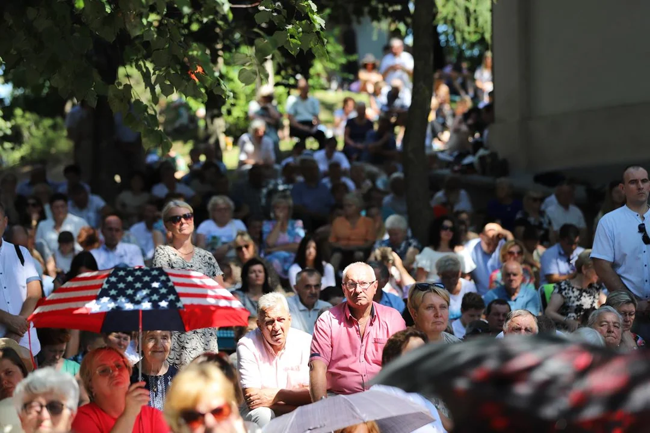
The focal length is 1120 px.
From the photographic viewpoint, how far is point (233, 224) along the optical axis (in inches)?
542

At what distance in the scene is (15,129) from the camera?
2188 centimetres

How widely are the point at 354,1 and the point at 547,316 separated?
9.01 meters

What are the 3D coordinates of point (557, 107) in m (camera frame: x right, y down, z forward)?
(3.63, -1.70, 17.50)

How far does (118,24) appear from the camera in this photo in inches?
296

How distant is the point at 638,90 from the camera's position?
634 inches

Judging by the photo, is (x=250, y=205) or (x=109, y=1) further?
(x=250, y=205)

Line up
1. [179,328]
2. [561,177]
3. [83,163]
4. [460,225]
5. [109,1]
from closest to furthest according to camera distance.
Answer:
[179,328] → [109,1] → [460,225] → [561,177] → [83,163]

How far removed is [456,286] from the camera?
37.4ft

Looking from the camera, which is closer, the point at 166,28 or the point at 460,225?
the point at 166,28

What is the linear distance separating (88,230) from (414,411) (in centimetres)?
762

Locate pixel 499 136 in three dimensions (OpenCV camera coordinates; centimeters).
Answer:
(295, -136, 1891)

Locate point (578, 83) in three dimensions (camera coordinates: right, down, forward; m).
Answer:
(3.83, -2.01, 16.94)

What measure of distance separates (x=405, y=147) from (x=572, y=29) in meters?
4.27

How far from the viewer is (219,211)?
1362cm

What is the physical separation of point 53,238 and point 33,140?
21.4 metres

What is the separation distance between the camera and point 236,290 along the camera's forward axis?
424 inches

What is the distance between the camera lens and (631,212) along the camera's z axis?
28.6 feet

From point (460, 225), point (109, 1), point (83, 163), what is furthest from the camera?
point (83, 163)

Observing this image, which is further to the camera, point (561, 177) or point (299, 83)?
point (299, 83)

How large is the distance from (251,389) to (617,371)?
5.21 m

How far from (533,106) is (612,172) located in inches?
84.3

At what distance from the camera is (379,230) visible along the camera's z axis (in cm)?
1440
